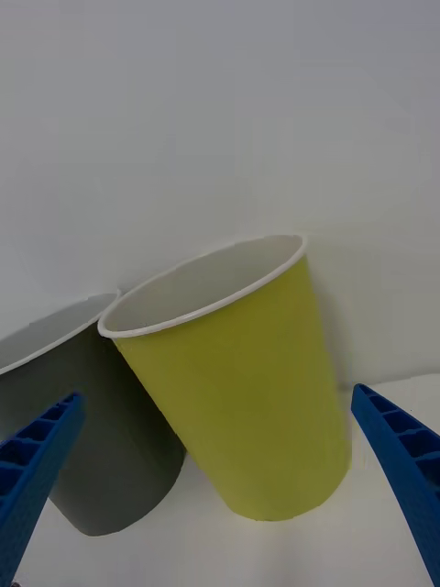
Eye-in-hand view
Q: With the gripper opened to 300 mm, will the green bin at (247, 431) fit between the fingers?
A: Yep.
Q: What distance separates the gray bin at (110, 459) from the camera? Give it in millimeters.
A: 372 mm.
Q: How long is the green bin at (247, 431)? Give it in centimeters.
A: 28.2 cm.
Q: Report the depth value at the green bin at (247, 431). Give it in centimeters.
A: 29.5 cm.
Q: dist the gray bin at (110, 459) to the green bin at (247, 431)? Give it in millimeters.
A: 168 mm.
